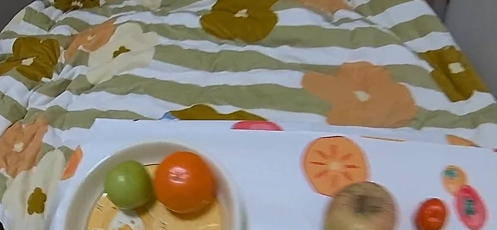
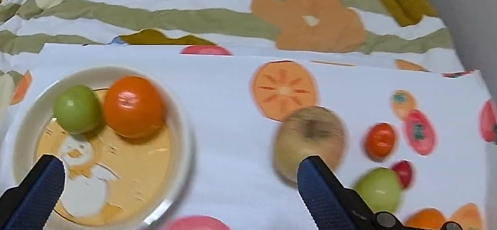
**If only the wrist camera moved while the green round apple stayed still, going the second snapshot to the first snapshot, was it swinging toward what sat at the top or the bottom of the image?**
The top.

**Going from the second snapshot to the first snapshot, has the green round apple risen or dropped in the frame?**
Dropped.

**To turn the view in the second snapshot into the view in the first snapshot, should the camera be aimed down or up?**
Up.

